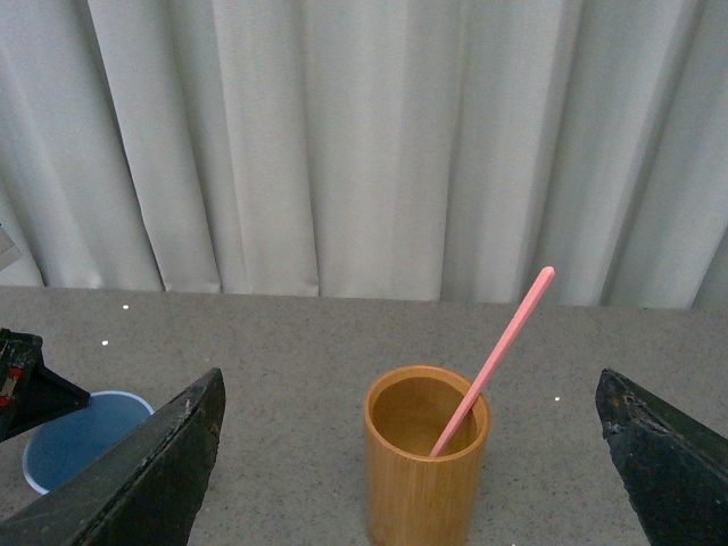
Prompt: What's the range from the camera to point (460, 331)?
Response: 56.7 cm

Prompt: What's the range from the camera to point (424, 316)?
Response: 59.5 cm

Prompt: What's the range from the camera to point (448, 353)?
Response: 53.3 cm

